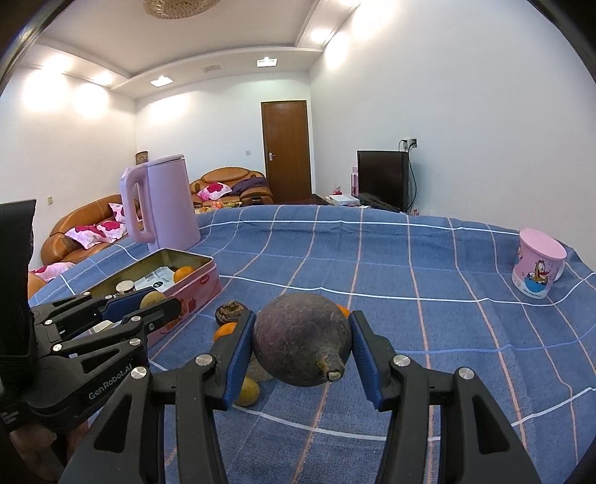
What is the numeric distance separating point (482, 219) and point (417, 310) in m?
1.130

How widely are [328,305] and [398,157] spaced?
163.6 cm

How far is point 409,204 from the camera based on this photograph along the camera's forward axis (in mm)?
1570

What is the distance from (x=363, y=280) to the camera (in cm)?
31.4

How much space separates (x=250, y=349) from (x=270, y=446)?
9.1 centimetres

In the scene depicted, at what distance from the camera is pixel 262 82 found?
11.147 ft

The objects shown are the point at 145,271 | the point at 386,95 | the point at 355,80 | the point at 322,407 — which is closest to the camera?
the point at 322,407

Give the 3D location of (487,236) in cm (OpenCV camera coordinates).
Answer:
(34.5, -3.7, 31.7)

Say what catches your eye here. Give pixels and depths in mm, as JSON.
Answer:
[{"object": "large dark purple round fruit", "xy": [300, 337], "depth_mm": 90}, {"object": "small yellow fruit", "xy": [248, 391], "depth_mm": 148}]

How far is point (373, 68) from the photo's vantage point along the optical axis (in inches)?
60.28

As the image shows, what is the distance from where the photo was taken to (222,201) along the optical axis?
295.7 cm

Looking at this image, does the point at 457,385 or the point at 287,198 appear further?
the point at 287,198

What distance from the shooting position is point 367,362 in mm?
77

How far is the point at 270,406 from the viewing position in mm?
150

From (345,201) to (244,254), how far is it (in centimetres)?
183.5

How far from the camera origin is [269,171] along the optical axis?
13.503 feet

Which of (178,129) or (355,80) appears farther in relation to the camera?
(178,129)

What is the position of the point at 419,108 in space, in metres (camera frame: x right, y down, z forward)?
(0.840, -1.043, 1.200)
